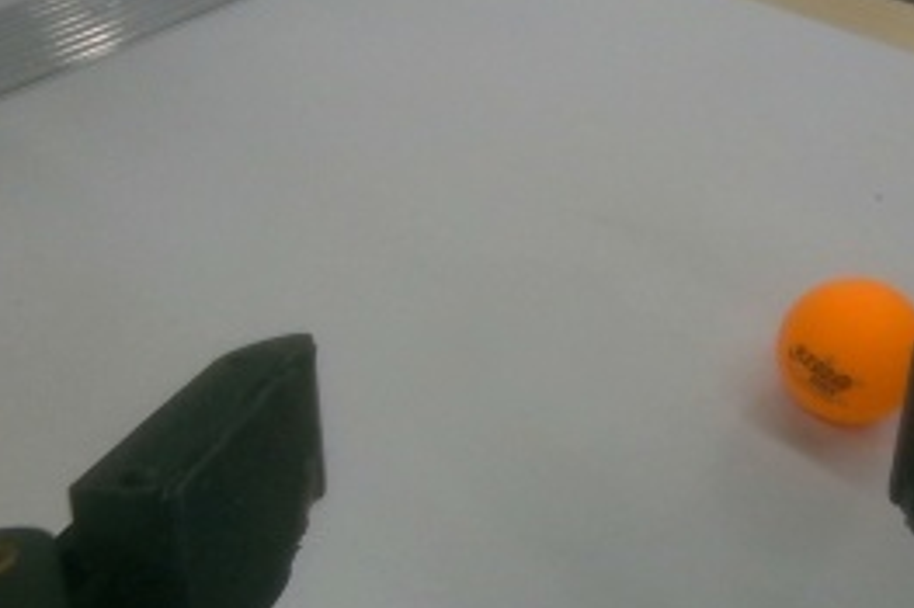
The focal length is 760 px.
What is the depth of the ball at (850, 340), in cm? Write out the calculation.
Real span: about 4.1 cm
Endpoints: (821, 419), (873, 279)
Span in the image = sqrt((873 - 821)^2 + (419 - 279)^2) = 149 px
Depth = focal length * real span / span in the image = 760 * 4.1 / 149 = 20.9 cm
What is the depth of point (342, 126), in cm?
33.2
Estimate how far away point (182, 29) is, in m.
0.396
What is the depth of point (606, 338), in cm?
24.5
